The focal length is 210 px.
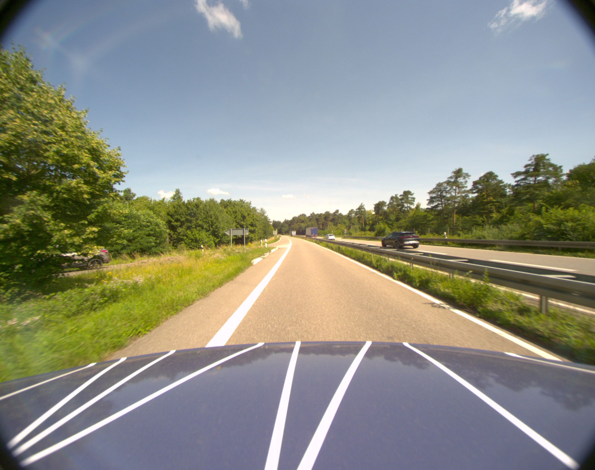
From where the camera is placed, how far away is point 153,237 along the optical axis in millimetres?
26257

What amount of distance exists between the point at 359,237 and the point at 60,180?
4405 cm

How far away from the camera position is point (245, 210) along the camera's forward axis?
175ft

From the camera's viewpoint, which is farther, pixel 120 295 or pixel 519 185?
pixel 519 185

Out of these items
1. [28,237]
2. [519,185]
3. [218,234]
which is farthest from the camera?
[519,185]

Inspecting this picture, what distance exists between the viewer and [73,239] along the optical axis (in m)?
5.52

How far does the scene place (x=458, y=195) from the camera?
57339 mm

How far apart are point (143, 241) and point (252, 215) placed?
2570 cm

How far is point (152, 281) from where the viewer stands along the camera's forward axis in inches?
259

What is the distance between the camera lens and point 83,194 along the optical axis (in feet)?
16.9

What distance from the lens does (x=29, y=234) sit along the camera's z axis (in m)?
4.84

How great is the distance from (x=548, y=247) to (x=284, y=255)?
1568 centimetres

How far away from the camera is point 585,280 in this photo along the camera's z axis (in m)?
6.12

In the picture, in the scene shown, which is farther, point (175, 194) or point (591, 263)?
point (175, 194)

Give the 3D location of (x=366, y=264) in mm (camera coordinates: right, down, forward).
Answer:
(3343, 1312, 10289)

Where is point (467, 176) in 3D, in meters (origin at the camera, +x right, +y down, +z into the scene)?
(47.56, -17.30, 59.06)

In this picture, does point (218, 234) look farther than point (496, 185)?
No

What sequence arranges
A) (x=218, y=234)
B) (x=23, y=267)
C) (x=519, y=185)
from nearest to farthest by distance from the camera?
(x=23, y=267), (x=218, y=234), (x=519, y=185)

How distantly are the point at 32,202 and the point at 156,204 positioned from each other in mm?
40374

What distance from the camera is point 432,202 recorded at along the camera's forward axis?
220ft

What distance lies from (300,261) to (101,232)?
928cm

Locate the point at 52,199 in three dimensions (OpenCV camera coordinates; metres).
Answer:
(-6.39, -0.98, 5.42)

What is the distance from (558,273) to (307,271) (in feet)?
28.7
